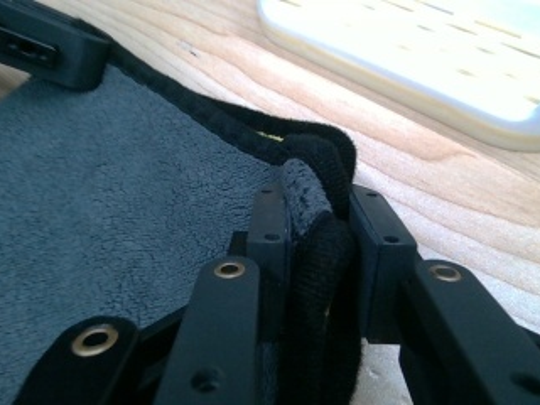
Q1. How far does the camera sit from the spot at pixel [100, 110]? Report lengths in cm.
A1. 16.0 cm

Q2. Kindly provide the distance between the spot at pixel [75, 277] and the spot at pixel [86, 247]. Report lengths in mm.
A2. 11 mm

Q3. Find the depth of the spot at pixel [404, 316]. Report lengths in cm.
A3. 6.9 cm

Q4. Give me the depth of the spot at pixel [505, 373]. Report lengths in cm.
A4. 4.6 cm

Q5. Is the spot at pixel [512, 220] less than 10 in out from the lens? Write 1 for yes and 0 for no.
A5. 1

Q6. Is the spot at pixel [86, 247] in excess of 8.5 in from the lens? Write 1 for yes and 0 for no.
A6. 0

